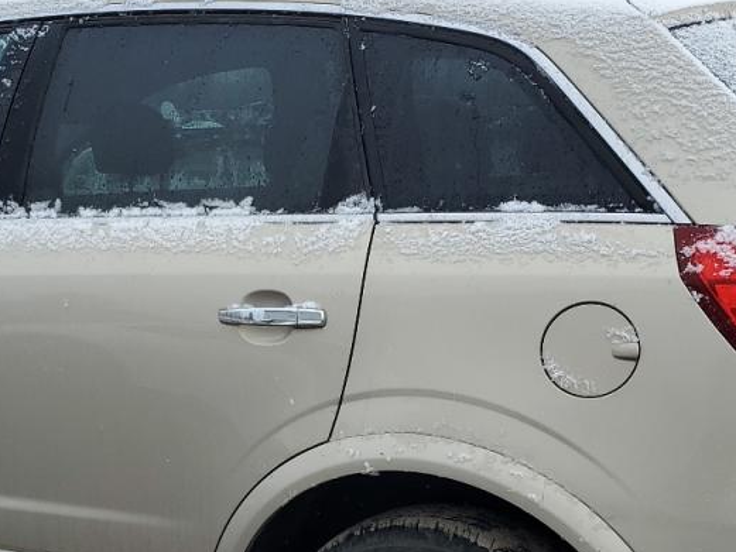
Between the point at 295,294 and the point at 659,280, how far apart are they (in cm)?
73

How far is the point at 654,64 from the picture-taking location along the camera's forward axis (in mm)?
2860

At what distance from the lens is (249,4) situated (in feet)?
10.6

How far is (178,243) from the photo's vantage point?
306 cm

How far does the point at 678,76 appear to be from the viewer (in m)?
2.84

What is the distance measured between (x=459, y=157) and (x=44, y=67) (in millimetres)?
1130

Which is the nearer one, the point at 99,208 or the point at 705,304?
the point at 705,304

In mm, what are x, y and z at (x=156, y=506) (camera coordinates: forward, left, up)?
(3044, 473, -514)

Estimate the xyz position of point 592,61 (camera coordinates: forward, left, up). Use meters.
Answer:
(2.88, -0.44, 0.42)

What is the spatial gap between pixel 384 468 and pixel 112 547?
29.3 inches

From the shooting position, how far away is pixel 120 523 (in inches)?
122

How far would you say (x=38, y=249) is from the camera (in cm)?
320

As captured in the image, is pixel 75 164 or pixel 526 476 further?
pixel 75 164

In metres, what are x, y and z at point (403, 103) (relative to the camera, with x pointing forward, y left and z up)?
(3.01, -0.07, 0.36)

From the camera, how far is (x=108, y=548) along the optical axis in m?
3.12

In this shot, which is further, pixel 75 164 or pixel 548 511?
pixel 75 164

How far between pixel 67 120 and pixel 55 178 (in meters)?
0.15

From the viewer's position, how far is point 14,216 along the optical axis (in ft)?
10.8

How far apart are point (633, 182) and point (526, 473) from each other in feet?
1.96

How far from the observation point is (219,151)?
10.3 feet

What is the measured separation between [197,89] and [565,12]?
0.85m
